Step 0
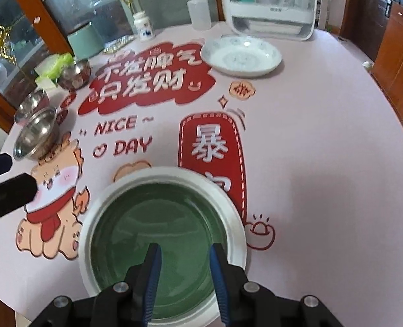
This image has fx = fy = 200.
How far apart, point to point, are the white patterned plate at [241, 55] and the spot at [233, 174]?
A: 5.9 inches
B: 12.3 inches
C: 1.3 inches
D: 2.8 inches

B

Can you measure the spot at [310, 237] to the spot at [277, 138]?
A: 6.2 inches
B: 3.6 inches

A

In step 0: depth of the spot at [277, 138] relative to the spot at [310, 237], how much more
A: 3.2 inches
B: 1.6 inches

A

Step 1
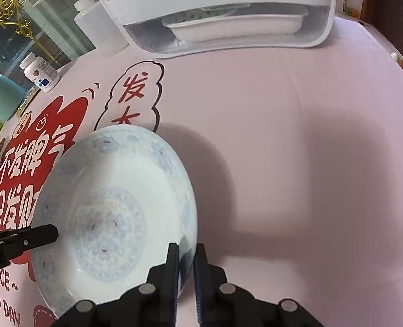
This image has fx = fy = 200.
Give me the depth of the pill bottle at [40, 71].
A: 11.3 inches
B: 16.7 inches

A

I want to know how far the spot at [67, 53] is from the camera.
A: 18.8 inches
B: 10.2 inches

A

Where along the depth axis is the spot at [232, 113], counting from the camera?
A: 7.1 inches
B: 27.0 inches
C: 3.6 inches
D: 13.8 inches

A

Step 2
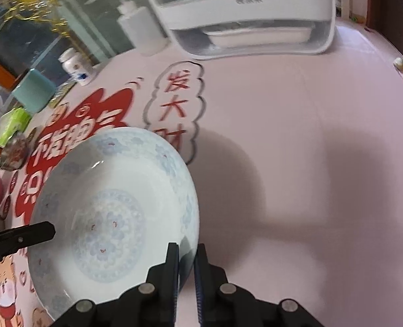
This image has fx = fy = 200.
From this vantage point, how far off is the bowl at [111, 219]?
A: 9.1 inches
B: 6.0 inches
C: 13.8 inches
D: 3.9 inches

B

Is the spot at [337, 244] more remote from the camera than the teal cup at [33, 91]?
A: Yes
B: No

B

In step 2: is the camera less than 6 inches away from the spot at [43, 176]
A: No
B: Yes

A

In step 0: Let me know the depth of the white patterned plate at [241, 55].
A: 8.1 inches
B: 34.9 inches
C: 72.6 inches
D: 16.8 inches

D

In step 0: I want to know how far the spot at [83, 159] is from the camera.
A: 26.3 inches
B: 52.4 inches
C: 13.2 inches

C

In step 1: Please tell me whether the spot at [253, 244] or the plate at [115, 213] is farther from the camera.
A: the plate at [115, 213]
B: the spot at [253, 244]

A

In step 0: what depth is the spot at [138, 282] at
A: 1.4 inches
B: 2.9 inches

B

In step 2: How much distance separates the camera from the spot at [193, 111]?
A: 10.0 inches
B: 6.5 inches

A

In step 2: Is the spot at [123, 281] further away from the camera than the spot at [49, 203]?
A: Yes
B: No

B

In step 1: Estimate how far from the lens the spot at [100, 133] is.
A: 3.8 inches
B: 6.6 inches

B

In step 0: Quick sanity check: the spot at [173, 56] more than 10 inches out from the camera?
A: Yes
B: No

A

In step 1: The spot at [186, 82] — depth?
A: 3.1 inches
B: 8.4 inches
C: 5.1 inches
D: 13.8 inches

B

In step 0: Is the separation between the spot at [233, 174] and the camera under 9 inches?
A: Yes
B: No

B

